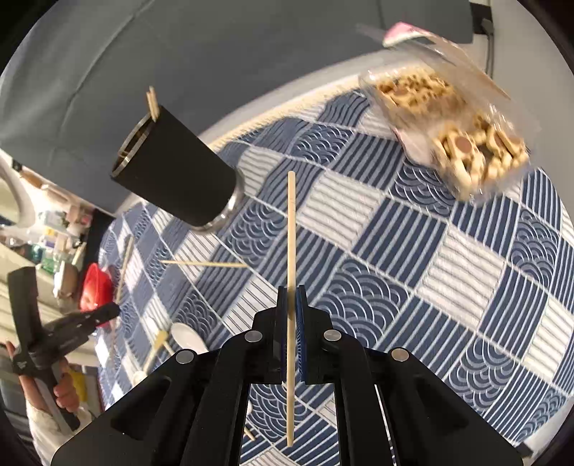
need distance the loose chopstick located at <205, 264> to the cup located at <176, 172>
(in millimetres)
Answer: Close to 131 mm.
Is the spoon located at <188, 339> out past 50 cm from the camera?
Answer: no
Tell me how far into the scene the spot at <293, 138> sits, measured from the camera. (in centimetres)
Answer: Roughly 29.6 cm.
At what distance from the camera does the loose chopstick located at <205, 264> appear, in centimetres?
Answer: 28.8 cm or so.
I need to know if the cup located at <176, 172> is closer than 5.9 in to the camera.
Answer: no
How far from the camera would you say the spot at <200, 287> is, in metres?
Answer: The spot at <200, 287> sits about 0.278 m away.
